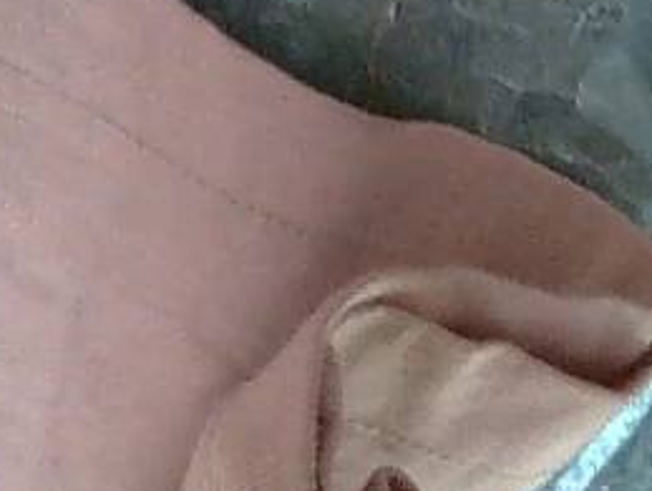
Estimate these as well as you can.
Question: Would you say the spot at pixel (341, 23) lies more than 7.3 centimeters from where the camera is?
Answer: yep

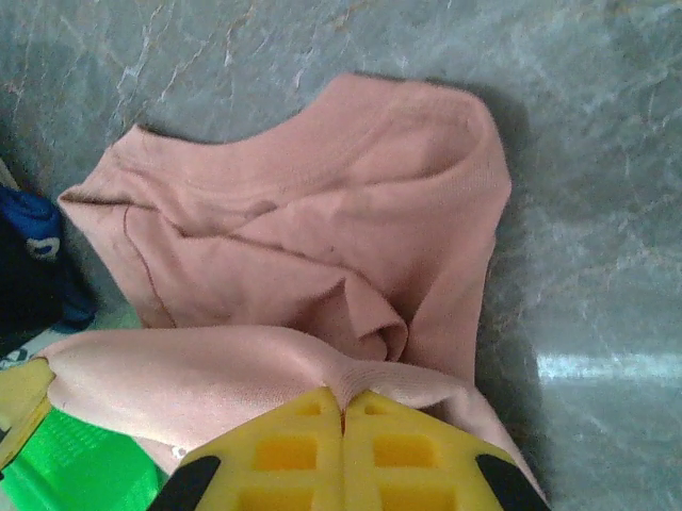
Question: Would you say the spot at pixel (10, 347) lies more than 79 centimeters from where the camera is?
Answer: nope

